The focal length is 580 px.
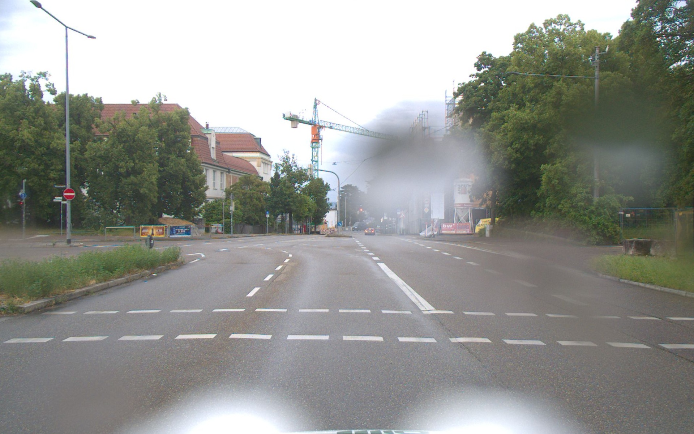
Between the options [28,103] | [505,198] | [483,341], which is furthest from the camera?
[28,103]

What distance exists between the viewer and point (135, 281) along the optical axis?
14443mm

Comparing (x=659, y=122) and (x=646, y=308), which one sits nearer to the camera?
(x=646, y=308)

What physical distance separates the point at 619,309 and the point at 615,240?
25.3 metres

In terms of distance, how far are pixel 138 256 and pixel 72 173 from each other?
41143mm

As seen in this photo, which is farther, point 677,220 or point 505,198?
point 505,198

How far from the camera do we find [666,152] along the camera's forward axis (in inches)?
845

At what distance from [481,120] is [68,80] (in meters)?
30.3

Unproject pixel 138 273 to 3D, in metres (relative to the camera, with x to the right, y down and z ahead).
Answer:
(-5.58, 1.49, 15.23)

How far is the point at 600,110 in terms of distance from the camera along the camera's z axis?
3735 cm

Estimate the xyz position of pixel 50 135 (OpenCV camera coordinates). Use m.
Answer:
(-25.84, -6.32, 49.85)

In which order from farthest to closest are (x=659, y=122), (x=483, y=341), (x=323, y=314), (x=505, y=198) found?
1. (x=505, y=198)
2. (x=659, y=122)
3. (x=323, y=314)
4. (x=483, y=341)

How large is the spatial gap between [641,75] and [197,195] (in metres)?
46.7

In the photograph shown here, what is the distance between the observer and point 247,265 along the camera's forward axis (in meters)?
19.0

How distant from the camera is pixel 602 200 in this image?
33.4 meters

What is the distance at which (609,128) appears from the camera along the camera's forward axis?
37.0m

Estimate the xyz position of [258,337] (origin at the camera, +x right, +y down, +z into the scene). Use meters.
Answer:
(-1.20, 1.50, 7.42)

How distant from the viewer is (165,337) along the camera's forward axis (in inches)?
290

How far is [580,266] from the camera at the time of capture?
65.6 feet

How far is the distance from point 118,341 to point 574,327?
6356 mm

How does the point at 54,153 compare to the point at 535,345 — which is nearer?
the point at 535,345

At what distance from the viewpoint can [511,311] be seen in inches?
388

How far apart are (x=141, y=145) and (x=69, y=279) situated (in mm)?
41113
